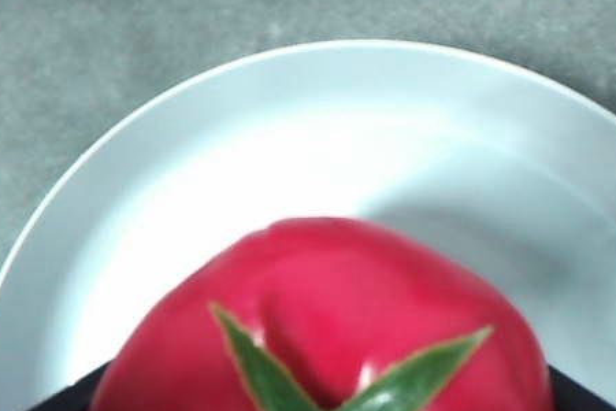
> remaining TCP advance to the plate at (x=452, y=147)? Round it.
0.04 m
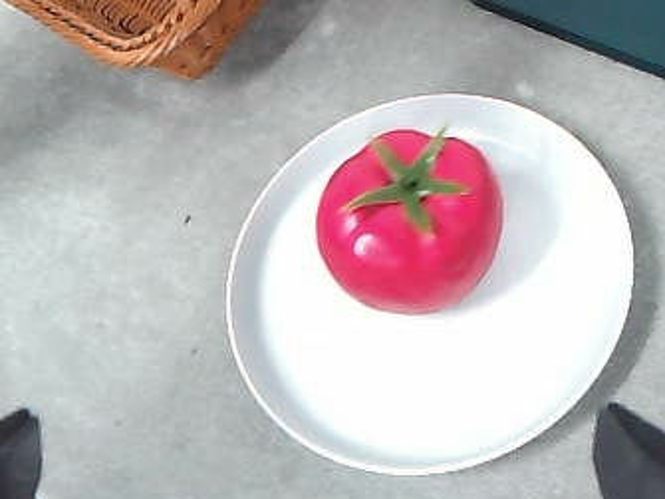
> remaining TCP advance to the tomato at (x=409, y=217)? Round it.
0.23 m
